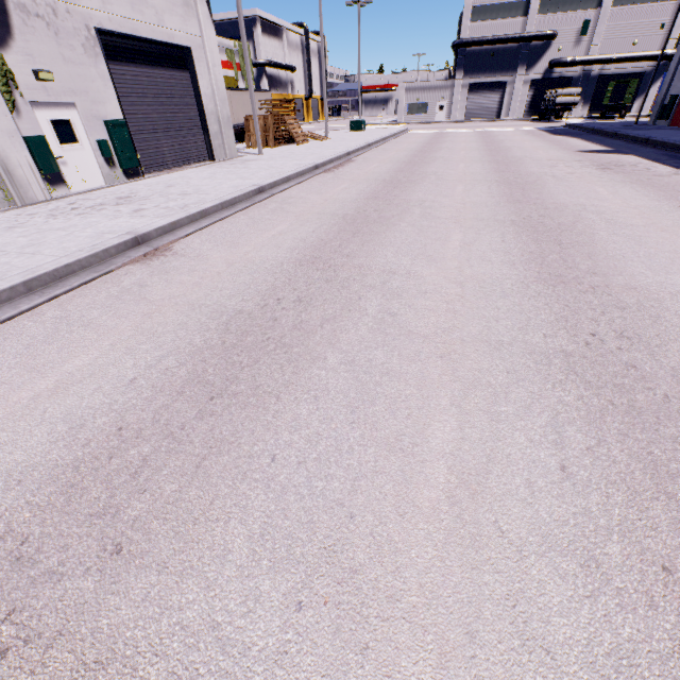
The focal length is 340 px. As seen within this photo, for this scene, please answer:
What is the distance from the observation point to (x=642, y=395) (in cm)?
291

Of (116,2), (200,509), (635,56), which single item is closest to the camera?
(200,509)

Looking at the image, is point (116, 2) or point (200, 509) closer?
point (200, 509)

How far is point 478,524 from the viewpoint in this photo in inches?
81.6

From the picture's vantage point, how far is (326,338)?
12.6 ft

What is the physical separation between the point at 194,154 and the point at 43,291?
14734 millimetres

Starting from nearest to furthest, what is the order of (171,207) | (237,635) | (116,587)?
1. (237,635)
2. (116,587)
3. (171,207)

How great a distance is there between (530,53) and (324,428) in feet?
205

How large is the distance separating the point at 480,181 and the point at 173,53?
14380 mm

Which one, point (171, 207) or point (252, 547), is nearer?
point (252, 547)

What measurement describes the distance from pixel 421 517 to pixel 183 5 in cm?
2114

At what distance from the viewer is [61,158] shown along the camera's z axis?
431 inches

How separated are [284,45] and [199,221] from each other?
77.0m

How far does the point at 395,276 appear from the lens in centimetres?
516

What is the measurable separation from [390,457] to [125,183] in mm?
15086

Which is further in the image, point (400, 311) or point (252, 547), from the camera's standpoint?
point (400, 311)

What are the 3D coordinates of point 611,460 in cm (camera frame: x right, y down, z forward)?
(192, 85, 240)

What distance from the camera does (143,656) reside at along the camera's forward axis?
162 centimetres

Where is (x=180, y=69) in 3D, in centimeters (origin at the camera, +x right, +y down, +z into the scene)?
(-717, -1213, 1525)

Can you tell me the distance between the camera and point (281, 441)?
8.70 ft

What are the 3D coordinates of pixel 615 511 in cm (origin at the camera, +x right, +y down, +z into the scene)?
(171, 106, 210)

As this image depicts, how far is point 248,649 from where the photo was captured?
1.63 m

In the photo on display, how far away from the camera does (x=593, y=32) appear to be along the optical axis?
139ft
